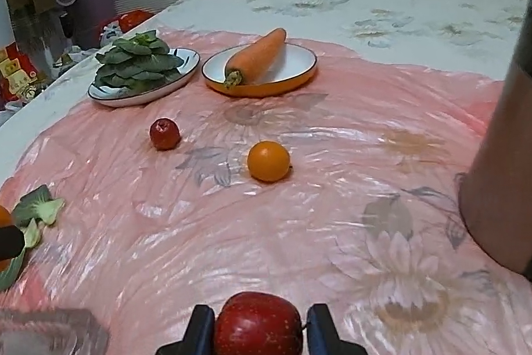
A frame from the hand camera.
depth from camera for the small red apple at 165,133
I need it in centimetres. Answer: 38.3cm
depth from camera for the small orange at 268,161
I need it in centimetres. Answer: 33.3cm
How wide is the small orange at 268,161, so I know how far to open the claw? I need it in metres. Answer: 0.042m
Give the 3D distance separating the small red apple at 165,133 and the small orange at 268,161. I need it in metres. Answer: 0.131m
